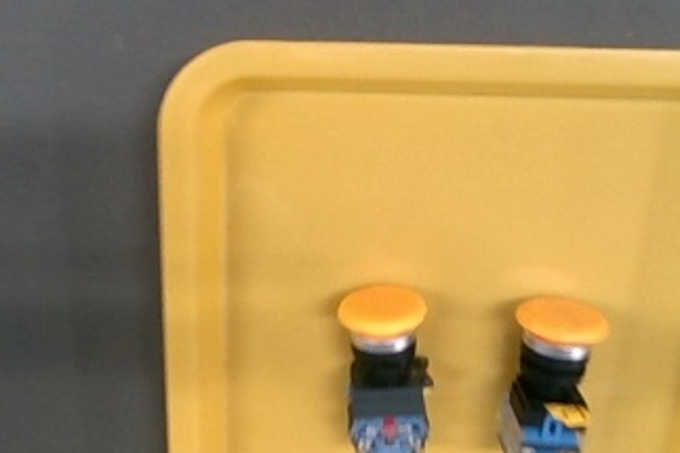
Against the yellow tray at (636, 184), is the yellow button at (384, 310) down or up in the picture?
down

is the yellow button at (384, 310) left or right of the yellow tray at (636, 184) in this picture?
left

Would the robot find the yellow button at (384, 310) narrow enough for its fingers, which open to 1 in?
no

